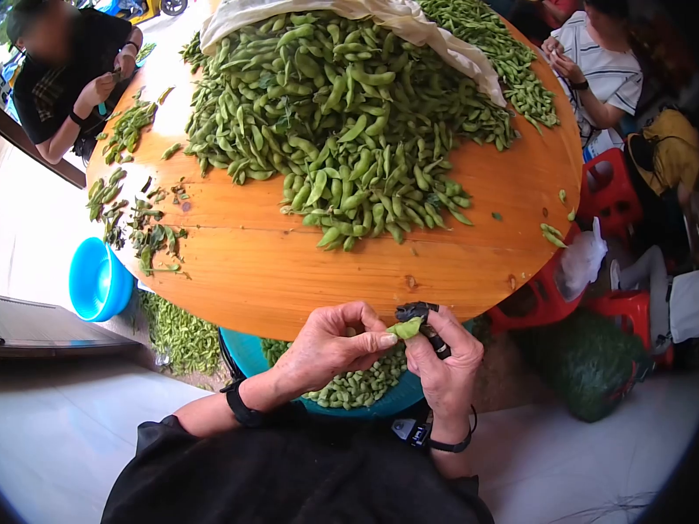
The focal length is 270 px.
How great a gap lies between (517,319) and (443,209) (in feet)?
3.105

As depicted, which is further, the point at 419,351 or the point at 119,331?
the point at 119,331

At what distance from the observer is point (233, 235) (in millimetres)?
328

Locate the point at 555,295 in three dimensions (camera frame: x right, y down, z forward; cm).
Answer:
(65.4, 11.6, 65.9)

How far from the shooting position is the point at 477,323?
42.99 inches

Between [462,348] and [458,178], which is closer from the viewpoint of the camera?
[462,348]

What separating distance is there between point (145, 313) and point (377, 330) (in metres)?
1.213

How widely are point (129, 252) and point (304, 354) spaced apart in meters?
0.324

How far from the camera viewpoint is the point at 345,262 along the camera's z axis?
0.332 metres

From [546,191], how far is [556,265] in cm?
43.2

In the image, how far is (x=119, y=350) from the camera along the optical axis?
2.604ft

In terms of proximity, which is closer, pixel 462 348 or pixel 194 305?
pixel 462 348

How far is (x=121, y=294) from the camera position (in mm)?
863

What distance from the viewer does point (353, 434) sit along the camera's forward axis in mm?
273

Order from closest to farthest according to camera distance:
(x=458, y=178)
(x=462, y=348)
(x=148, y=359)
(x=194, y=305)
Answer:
(x=462, y=348) → (x=194, y=305) → (x=458, y=178) → (x=148, y=359)

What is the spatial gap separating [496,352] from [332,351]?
1171 mm

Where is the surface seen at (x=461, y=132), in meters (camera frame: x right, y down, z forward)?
(0.182, -0.202, 0.365)

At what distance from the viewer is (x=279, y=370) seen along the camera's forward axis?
0.243 metres

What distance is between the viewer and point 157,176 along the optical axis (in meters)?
0.338

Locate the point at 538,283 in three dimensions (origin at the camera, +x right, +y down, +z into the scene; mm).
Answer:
(605, 78, 700)

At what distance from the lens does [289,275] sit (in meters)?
0.323

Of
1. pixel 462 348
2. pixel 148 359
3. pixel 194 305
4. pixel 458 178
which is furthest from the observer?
pixel 148 359

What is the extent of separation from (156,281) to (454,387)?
39.5cm
